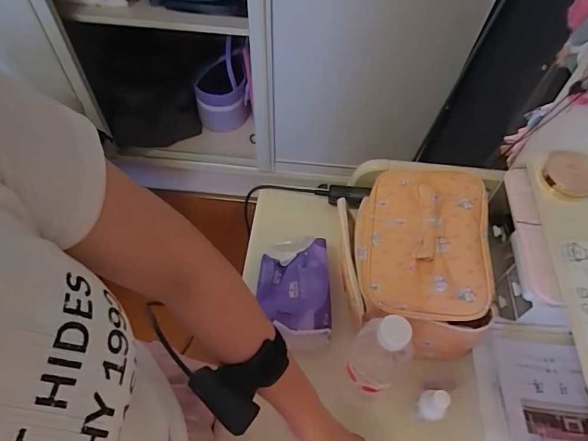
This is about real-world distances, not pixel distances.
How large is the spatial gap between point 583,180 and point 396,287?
0.32 meters

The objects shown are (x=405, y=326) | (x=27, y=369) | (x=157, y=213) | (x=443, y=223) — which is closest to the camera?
(x=27, y=369)

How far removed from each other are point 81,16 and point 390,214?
119.8cm

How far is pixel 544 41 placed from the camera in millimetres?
894

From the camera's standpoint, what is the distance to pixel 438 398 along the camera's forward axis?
1.652 feet

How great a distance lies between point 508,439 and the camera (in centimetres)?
52.5

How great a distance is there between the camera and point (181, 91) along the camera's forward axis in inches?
62.19

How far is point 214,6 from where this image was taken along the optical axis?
4.022ft

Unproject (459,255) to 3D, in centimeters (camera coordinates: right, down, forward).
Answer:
(20.4, 4.3, 52.4)

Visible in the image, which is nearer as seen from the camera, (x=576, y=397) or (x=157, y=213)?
(x=157, y=213)

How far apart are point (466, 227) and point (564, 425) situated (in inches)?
10.81

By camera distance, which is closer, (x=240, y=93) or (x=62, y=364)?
(x=62, y=364)

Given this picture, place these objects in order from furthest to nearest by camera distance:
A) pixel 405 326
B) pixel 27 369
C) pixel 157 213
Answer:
pixel 405 326, pixel 157 213, pixel 27 369

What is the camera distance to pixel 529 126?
2.038 ft

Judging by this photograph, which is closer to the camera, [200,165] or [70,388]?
[70,388]

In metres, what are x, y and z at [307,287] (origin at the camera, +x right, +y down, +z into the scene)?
(0.020, 0.098, 0.621)

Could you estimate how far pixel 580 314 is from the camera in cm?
50.7

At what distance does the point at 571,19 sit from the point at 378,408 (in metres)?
0.56

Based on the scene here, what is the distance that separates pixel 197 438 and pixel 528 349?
1.507 feet

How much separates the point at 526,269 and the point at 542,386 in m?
0.15

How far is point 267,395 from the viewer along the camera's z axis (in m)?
0.44

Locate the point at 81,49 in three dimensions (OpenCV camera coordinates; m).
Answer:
(-0.743, -0.597, 1.479)

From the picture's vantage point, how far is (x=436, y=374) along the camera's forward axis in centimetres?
59.4
